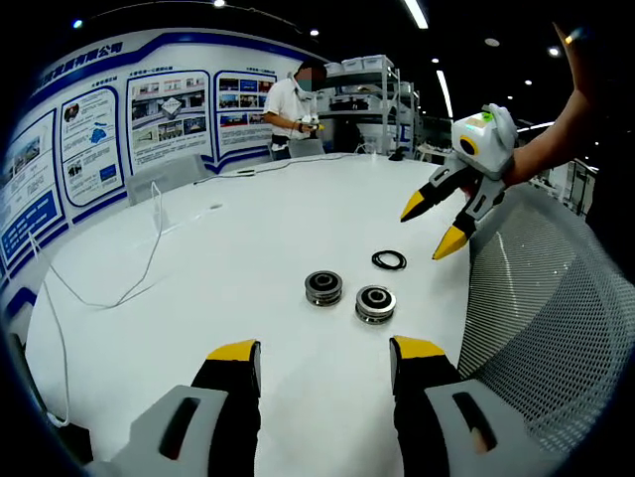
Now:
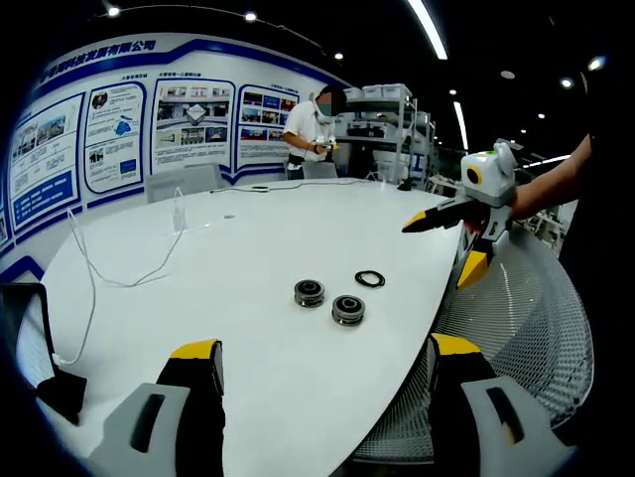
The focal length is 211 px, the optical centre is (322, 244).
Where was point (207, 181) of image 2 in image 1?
[190, 173]
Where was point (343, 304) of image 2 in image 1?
[370, 298]
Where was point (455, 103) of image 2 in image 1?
[438, 72]
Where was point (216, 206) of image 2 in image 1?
[201, 197]
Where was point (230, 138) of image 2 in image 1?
[210, 127]
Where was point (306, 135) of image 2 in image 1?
[287, 113]
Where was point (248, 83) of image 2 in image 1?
[222, 70]
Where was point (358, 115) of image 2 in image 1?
[339, 90]
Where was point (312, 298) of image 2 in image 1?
[329, 295]
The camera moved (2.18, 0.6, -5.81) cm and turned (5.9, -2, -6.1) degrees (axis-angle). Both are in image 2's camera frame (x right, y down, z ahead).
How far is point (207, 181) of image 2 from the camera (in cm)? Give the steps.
Match in image 1: (190, 173)
Lens distortion: too large to triangulate
Depth ≈ 105.1 cm
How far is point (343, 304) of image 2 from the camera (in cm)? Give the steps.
Match in image 1: (370, 298)
Lens distortion: small
Without the rotation = (370, 298) rotated by (-5.9, 2, 6.1) degrees = (372, 328)
Disparity in x = 372 − 343 = 29 px
Pixels from centre = 372 − 322 = 50 px
Depth = (focal length × move right − pixels from centre × move ahead) / disparity = (211 × 2.18 − 50 × (-5.81)) / 29 = (459.98 − (-290.5)) / 29 = 750.48 / 29 = 25.9 cm
